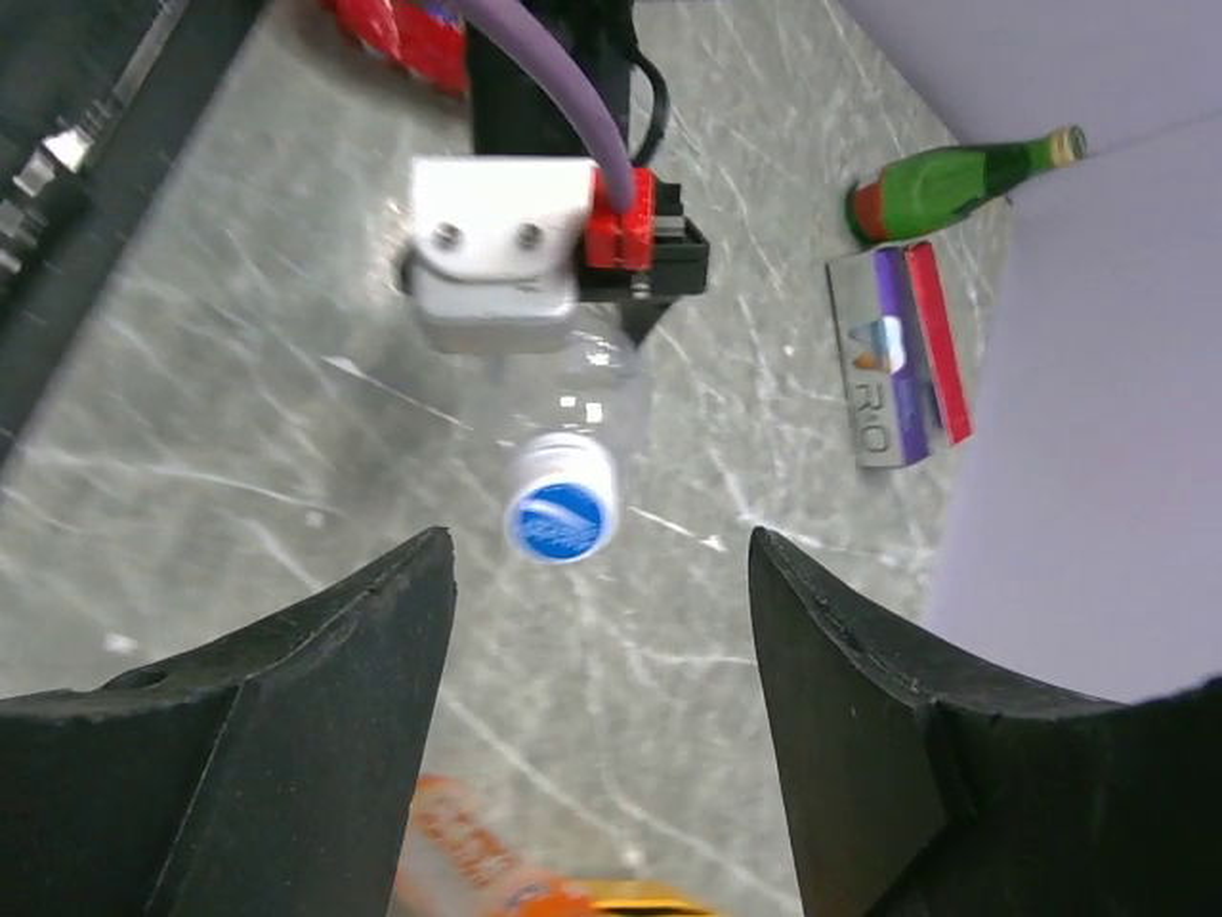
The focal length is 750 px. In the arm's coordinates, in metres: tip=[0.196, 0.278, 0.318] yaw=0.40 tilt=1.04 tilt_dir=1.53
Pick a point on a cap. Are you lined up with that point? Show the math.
Cap: pixel (558, 518)
Going straight down, the gripper lands at: (279, 495)
Offset right in the image: about 0.021 m
Offset up in the image: about 0.002 m
Image right, in the arm's axes = (cos(yaw), sin(yaw)) = (cos(0.40), sin(0.40)) = (0.921, 0.389)
Image up, in the arm's axes = (-sin(yaw), cos(yaw)) = (-0.389, 0.921)
Move = offset right * image right + offset up * image up = 0.021 * (0.921, 0.389) + 0.002 * (-0.389, 0.921) = (0.019, 0.010) m
New position = tip + move = (0.196, 0.278) + (0.019, 0.010) = (0.215, 0.288) m
Length of the move = sqrt(0.019^2 + 0.010^2) = 0.021 m
Lined up (within 0.02 m)? 0.021 >= 0.02, so no
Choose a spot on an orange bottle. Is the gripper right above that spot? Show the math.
Orange bottle: pixel (457, 858)
Going straight down, the gripper lands at: (279, 495)
Offset right in the image: about 0.060 m
Offset up in the image: about -0.170 m
Image right, in the arm's axes = (cos(yaw), sin(yaw)) = (cos(0.40), sin(0.40)) = (0.921, 0.389)
Image up, in the arm's axes = (-sin(yaw), cos(yaw)) = (-0.389, 0.921)
Move = offset right * image right + offset up * image up = 0.060 * (0.921, 0.389) + (-0.170) * (-0.389, 0.921) = (0.121, -0.133) m
New position = tip + move = (0.196, 0.278) + (0.121, -0.133) = (0.317, 0.145) m
Length of the move = sqrt(0.121^2 + (-0.133)^2) = 0.180 m
Lined up (within 0.02 m)? 0.180 >= 0.02, so no
